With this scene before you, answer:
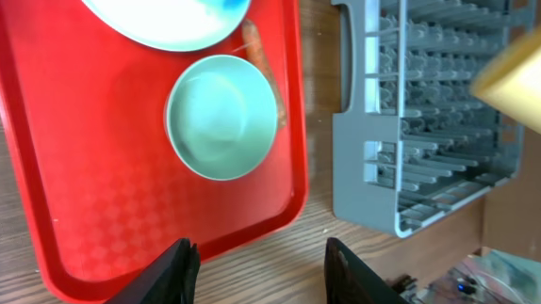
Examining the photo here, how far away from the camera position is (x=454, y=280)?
2.548m

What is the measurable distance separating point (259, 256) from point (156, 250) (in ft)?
0.456

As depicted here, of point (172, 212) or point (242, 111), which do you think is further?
point (242, 111)

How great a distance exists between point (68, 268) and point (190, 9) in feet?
0.882

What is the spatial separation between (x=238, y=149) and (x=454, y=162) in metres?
0.464

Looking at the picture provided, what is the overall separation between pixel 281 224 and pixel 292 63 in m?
0.205

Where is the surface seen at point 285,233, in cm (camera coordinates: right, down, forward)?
(2.0, 11.2, 42.3)

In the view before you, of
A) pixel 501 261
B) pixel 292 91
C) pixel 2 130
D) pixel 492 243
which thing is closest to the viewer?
pixel 2 130

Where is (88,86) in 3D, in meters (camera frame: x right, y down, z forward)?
(-0.159, -0.057, 0.259)

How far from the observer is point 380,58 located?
1.289 feet

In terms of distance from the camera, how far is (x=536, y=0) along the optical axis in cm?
62.8

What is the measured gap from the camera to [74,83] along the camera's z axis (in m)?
0.253

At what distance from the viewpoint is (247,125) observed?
35.1 cm

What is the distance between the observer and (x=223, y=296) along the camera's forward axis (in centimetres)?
37.4

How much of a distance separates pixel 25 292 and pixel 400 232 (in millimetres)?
407

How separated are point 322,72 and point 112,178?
29.8 cm

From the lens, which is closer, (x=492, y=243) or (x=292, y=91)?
(x=292, y=91)

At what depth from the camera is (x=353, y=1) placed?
0.394 m

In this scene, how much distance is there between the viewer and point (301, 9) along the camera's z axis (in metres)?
0.391

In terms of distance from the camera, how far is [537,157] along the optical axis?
723mm

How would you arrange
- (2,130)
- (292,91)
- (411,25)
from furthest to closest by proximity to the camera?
(411,25)
(292,91)
(2,130)

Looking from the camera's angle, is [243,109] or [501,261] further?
[501,261]

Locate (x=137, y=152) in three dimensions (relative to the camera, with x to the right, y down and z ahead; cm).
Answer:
(-12.9, 0.1, 29.1)
